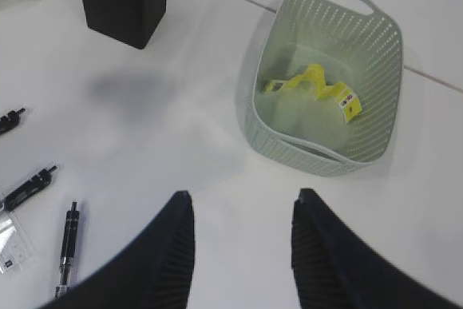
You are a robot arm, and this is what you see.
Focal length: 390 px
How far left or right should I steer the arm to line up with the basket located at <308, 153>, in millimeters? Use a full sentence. For the fingers to line up with the basket located at <308, 153>, the hand should shift 69 mm to the right.
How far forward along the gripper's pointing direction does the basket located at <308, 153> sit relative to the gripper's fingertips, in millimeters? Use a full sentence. Looking down the gripper's axis, the fingertips are behind the basket located at <308, 153> by 234 mm.
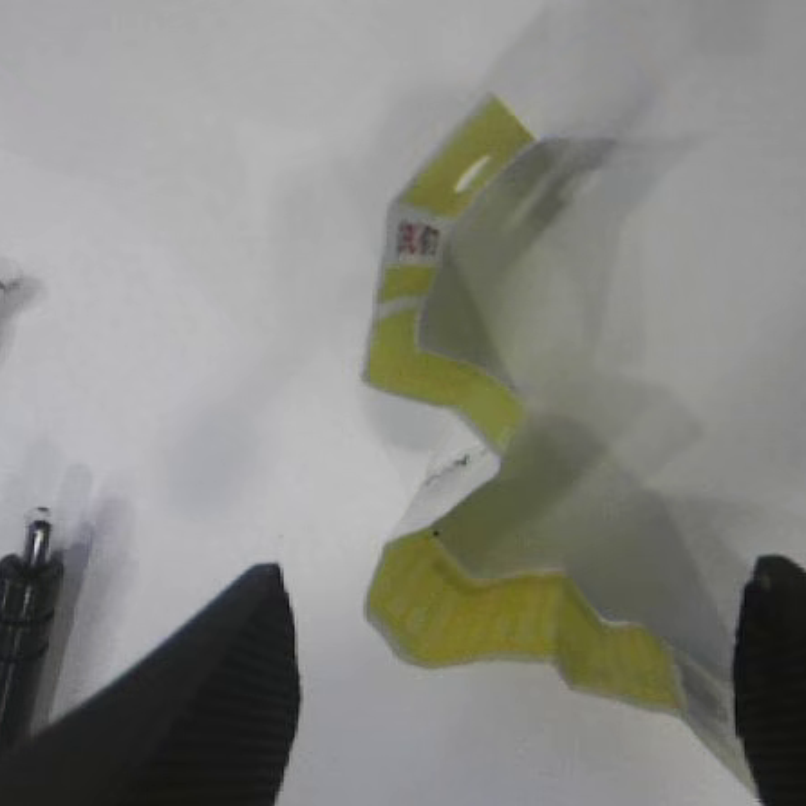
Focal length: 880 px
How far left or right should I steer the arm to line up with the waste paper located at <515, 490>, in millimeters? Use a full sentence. For the fingers to line up with the waste paper located at <515, 490>, the hand should shift 2 mm to the right.
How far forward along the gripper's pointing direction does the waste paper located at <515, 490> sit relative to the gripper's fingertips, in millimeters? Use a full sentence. Looking down the gripper's axis, the fingertips are behind the waste paper located at <515, 490> by 42 mm.
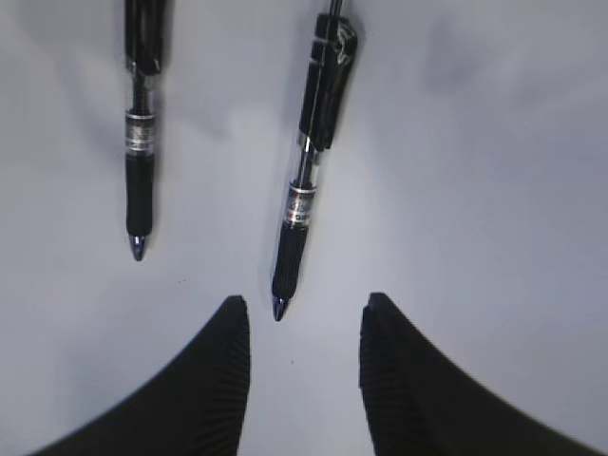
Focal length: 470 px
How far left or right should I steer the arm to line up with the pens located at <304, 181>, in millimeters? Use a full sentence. For the fingers to line up with the pens located at <304, 181>, the hand should shift 3 mm to the right.
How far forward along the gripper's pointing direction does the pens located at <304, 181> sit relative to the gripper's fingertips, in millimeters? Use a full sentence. Looking down the gripper's axis, the fingertips are behind the pens located at <304, 181> by 77 mm.
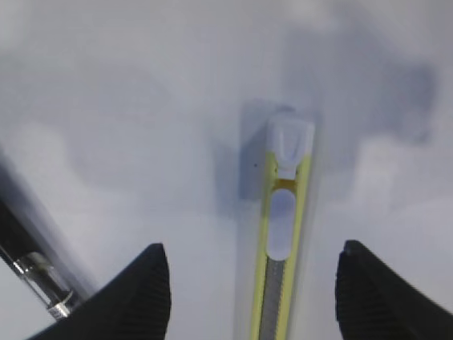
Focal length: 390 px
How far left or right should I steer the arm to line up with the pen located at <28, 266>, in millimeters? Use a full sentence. For the fingers to line up with the pen located at <28, 266>, the hand should shift 84 mm to the left.
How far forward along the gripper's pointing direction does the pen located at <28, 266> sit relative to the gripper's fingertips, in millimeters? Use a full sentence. Looking down the gripper's axis, the fingertips are behind the pen located at <28, 266> by 26 mm.
